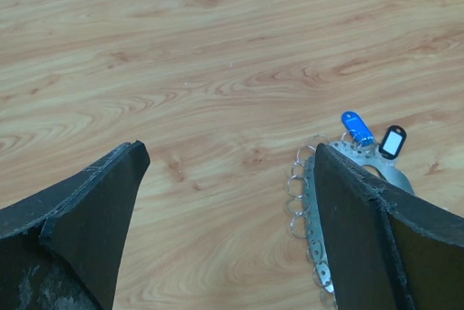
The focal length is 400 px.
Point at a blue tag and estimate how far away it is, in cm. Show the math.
Position in the image: (352, 121)
Endpoints: (346, 112), (368, 145)
Size in the image = √((368 - 346)² + (145 - 112)²) = 40 px
True size ≈ 4.7 cm
Depth = focal length · true size / size in the image = 400 · 4.7 / 40 = 47.0 cm
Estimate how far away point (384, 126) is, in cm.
46.4
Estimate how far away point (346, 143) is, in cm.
44.5
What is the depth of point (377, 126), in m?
0.463
